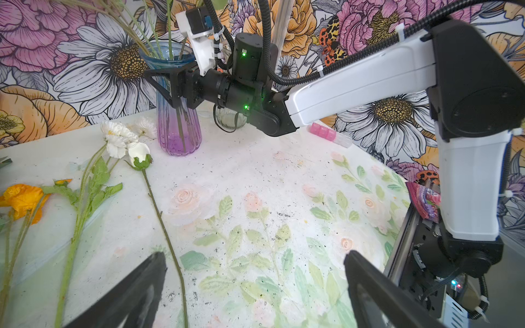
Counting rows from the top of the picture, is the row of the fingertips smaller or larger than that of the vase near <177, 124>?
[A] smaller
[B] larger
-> [B] larger
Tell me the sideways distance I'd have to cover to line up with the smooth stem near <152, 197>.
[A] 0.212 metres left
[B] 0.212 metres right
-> [A] 0.212 metres left
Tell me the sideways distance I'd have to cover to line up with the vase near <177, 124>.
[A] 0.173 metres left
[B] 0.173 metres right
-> [A] 0.173 metres left
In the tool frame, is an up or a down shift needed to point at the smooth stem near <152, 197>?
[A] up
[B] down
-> [B] down
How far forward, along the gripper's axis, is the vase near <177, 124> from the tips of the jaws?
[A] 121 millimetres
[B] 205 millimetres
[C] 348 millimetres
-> [C] 348 millimetres
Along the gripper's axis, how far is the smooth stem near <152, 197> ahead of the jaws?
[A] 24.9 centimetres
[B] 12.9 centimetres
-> [A] 24.9 centimetres
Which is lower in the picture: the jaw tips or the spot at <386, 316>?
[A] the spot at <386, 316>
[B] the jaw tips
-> [A] the spot at <386, 316>
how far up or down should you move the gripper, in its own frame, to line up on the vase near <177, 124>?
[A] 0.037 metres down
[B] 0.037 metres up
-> [A] 0.037 metres down
